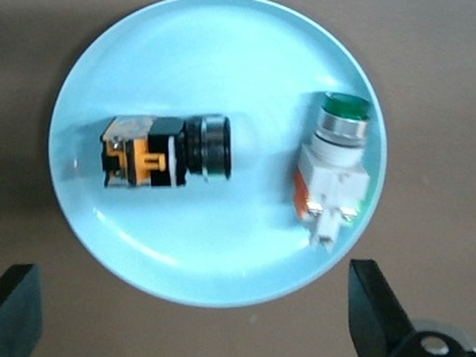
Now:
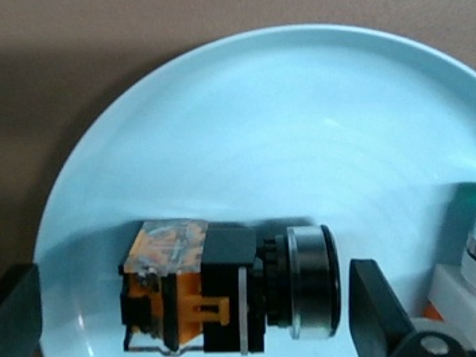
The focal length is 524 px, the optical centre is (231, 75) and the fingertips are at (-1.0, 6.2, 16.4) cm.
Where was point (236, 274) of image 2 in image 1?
[167, 140]
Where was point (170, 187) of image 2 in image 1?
[133, 95]
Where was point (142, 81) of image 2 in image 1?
[110, 28]
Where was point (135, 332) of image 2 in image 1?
[111, 176]
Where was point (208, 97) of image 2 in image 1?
[154, 38]
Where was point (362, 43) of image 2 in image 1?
[251, 5]
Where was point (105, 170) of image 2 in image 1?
[91, 85]
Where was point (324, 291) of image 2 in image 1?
[220, 152]
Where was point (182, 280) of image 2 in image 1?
[137, 144]
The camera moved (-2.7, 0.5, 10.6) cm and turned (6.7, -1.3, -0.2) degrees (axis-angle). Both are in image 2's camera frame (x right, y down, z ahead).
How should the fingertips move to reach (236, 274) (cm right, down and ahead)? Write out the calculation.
Match in image 1: (167, 140)
Lens distortion: small
With the camera's turn undone = (167, 140) rotated by (-6.7, 1.3, 0.2) degrees = (177, 203)
Disparity in y = 203 - 274 = -71 px
Pixels from centre = 203 - 75 = 128 px
Depth = (focal length · move down - pixels from centre · move ahead) / disparity = (524 · 0.5 - 128 · 10.6) / (-71) = (262 - 1356.8) / (-71) = -1094.8 / (-71) = 15.4 cm
Right of the camera = (x - centre x) · depth / focal length = (236 - 231) · 15.4 / 524 = 0.1 cm
Down from the camera = (y - centre y) · depth / focal length = (274 - 75) · 15.4 / 524 = 5.8 cm
From the fingertips = (right, down, depth) - fingertips = (0.1, 5.8, 15.4) - (-1.0, 6.2, 16.4) = (1.1, -0.4, -1.0) cm
Between the fingers? yes
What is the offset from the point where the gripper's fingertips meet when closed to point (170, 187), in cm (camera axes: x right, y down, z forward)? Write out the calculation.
Match in image 1: (133, 95)
Lens distortion: small
With the camera's turn undone = (133, 95) rotated by (-6.7, 1.3, 0.2) degrees = (144, 156)
Disparity in y = 156 - 187 = -31 px
Pixels from centre = 156 - 75 = 81 px
Depth = (focal length · move down - pixels from centre · move ahead) / disparity = (524 · 0.5 - 81 · 10.6) / (-31) = (262 - 858.6) / (-31) = -596.6 / (-31) = 19.2 cm
Right of the camera = (x - centre x) · depth / focal length = (170 - 231) · 19.2 / 524 = -2.2 cm
Down from the camera = (y - centre y) · depth / focal length = (187 - 75) · 19.2 / 524 = 4.1 cm
From the fingertips = (right, down, depth) - fingertips = (-2.2, 4.1, 19.2) - (-1.0, 6.2, 16.4) = (-1.2, -2.1, 2.8) cm
Between the fingers? no
